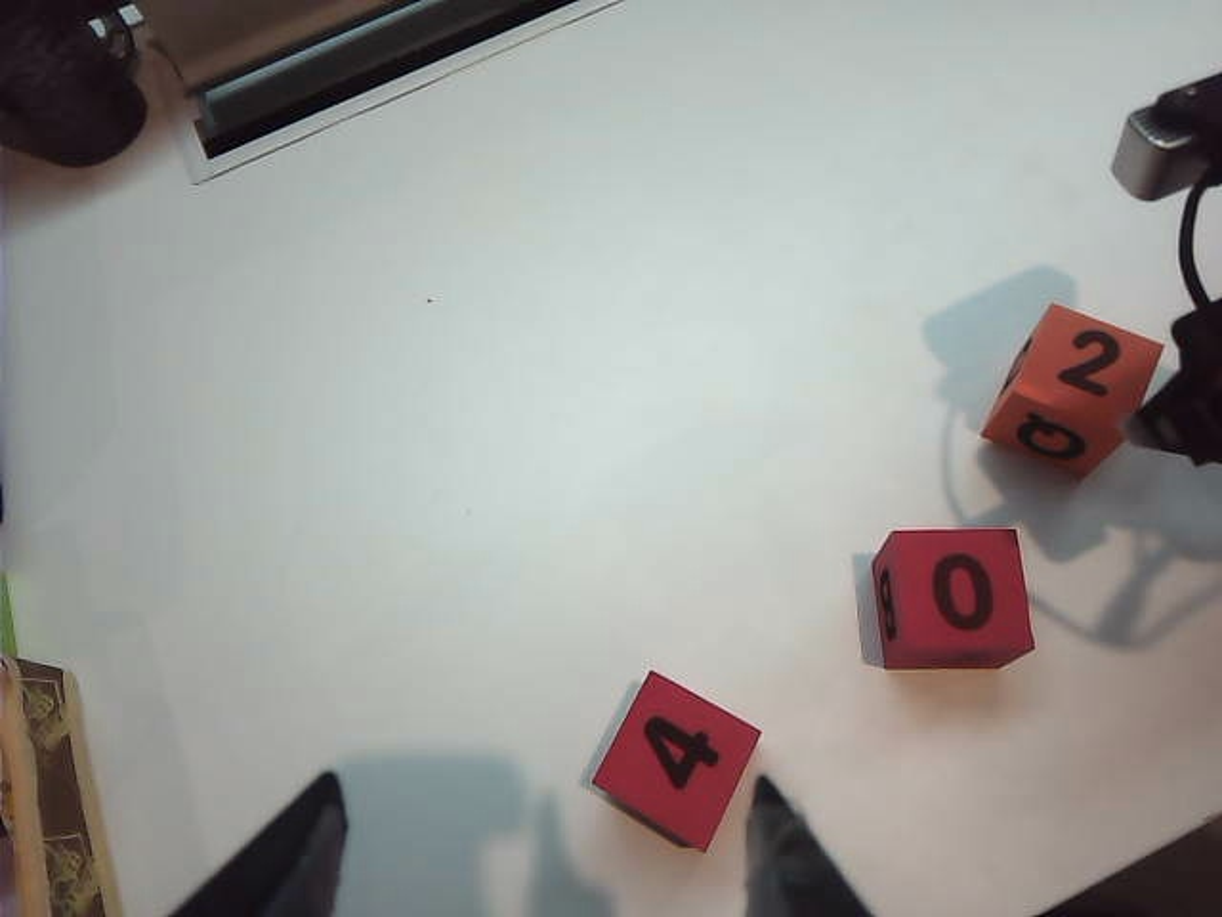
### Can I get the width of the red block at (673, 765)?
The width of the red block at (673, 765) is 50 millimetres.

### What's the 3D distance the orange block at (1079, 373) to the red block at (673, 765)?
The distance separating the orange block at (1079, 373) and the red block at (673, 765) is roughly 246 millimetres.

